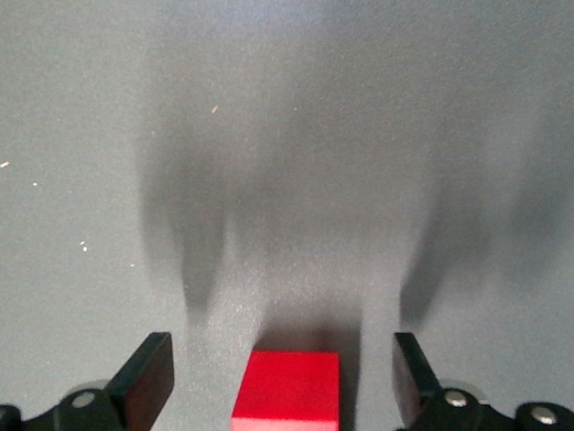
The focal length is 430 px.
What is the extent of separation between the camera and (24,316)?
175 mm

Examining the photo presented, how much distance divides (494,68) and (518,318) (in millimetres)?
89

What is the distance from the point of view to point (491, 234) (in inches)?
5.75

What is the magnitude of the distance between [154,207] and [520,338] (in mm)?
143

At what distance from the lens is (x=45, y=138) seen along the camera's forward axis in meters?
0.152

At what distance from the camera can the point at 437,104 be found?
0.443 ft

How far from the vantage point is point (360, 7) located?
129mm

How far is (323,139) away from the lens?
0.142m

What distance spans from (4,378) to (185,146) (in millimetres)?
131

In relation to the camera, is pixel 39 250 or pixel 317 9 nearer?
pixel 317 9

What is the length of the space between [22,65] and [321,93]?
102mm

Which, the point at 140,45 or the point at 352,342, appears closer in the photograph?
the point at 140,45

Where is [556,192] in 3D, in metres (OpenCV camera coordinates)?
(0.091, -0.008, 0.139)

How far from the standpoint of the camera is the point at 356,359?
0.166 m

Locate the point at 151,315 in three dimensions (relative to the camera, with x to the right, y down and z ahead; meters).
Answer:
(-0.053, 0.039, 0.169)

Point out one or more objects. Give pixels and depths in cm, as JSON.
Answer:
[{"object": "red cube", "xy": [287, 410], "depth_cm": 13.8}]

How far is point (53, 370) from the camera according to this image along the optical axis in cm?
18.2
